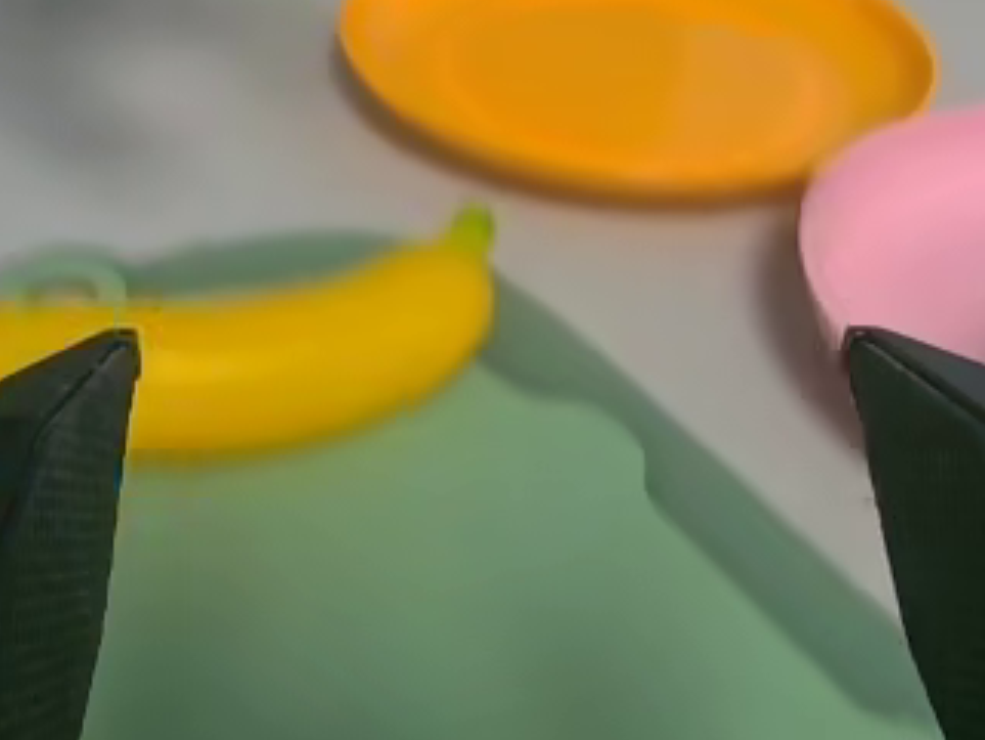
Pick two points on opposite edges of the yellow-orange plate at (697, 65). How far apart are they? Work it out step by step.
Physical span ≈ 18.8 cm
Endpoints: (341, 21), (928, 95)
Apparent span = √((928 − 341)² + (95 − 21)²) = 592 px
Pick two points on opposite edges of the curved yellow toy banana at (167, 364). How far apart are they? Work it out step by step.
Physical span ≈ 3.5 cm
Endpoints: (156, 303), (186, 457)
Apparent span = √((186 − 156)² + (457 − 303)²) = 157 px
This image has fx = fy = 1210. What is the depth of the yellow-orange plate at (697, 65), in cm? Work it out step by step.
Depth = focal length × physical span ÷ apparent span = 1210 × 18.8 ÷ 592 = 38.4 cm
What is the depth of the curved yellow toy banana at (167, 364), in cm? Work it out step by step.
Depth = focal length × physical span ÷ apparent span = 1210 × 3.5 ÷ 157 = 27.0 cm
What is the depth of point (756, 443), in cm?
27.6
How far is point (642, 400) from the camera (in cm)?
28.7
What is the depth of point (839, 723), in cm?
21.7
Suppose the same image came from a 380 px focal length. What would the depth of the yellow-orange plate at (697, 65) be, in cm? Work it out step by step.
Depth = focal length × physical span ÷ apparent span = 380 × 18.8 ÷ 592 = 12.1 cm
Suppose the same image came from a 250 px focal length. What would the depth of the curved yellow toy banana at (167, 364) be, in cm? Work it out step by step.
Depth = focal length × physical span ÷ apparent span = 250 × 3.5 ÷ 157 = 5.6 cm
